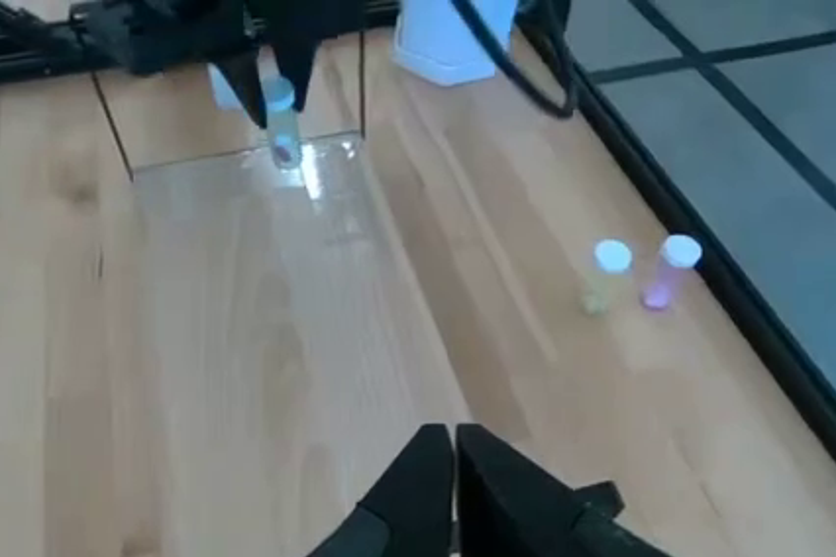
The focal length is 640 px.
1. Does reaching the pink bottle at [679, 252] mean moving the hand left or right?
From the hand's current position, the pink bottle at [679, 252] is to the right.
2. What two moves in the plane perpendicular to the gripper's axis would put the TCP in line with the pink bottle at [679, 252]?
To line the gripper up with the pink bottle at [679, 252] in its own frame, it should move 20.6 cm to the right and 4.3 cm down.
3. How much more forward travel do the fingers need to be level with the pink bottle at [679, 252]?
The approach depth from the fingertips to the pink bottle at [679, 252] is about 36.6 cm.
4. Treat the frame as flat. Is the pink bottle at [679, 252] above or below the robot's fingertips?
The pink bottle at [679, 252] appears above the robot's fingertips in the frame.
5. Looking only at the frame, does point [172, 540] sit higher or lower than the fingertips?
In the frame, point [172, 540] appears lower than the fingertips.
